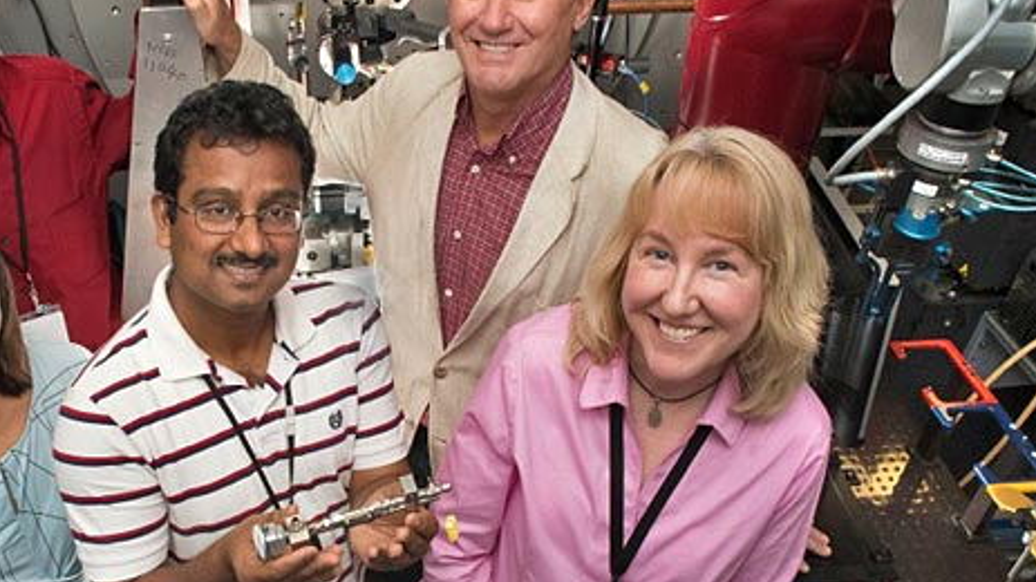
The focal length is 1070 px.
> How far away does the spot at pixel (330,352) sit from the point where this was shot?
1137 mm
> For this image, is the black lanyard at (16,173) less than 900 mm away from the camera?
no
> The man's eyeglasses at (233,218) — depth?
1029 mm
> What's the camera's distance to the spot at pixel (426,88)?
1435 mm
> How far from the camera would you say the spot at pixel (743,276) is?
1062 mm
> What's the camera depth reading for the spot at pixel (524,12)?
1215 mm
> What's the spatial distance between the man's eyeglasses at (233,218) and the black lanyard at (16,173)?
567 mm
